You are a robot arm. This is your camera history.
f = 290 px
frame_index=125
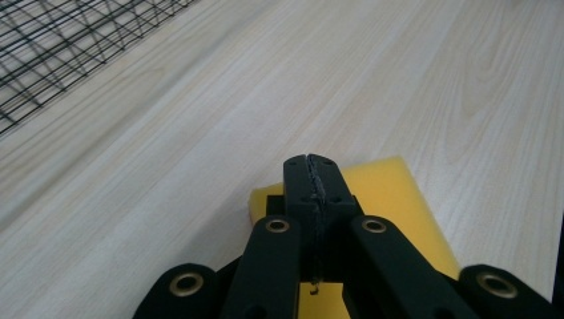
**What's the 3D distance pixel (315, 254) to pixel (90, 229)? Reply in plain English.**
approx 0.10 meters

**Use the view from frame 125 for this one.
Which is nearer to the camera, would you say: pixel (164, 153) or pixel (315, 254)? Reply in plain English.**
Closer: pixel (315, 254)

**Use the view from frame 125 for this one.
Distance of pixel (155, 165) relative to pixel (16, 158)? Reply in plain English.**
I'd say 0.06 meters.

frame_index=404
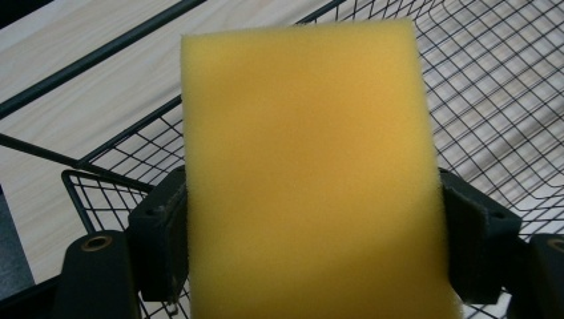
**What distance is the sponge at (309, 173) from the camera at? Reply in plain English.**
I'd say 0.07 meters.

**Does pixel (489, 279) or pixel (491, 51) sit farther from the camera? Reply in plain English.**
Pixel (491, 51) is deeper.

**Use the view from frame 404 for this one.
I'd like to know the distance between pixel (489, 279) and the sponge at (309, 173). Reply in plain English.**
Approximately 0.05 meters.

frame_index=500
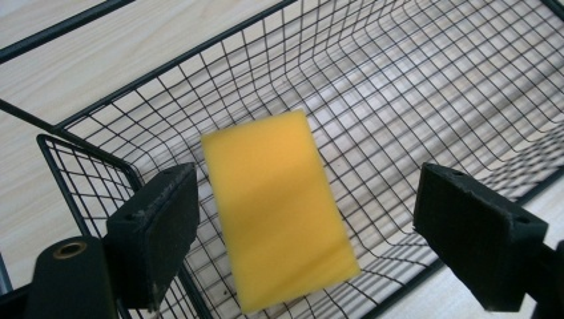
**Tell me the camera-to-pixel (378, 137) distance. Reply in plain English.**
0.21 meters, roughly.

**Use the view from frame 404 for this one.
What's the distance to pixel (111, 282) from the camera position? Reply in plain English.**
I'd estimate 0.05 meters.

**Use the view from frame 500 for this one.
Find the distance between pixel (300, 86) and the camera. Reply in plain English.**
Pixel (300, 86) sits about 0.22 meters away.

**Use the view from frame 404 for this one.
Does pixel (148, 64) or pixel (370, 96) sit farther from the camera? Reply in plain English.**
The more distant is pixel (148, 64).

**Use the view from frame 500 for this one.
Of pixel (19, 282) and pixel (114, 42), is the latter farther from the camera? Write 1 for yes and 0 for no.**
1

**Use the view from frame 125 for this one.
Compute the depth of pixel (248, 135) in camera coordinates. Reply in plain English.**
The camera is 0.16 meters from pixel (248, 135).

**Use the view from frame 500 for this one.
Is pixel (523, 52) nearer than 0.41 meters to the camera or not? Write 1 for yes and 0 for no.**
1

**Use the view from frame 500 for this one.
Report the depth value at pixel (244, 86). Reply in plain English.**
Somewhere near 0.21 meters.

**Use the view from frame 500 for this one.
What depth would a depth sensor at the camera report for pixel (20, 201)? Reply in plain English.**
That's 0.21 meters.

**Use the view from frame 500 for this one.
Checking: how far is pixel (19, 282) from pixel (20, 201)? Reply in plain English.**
That's roughly 0.06 meters.

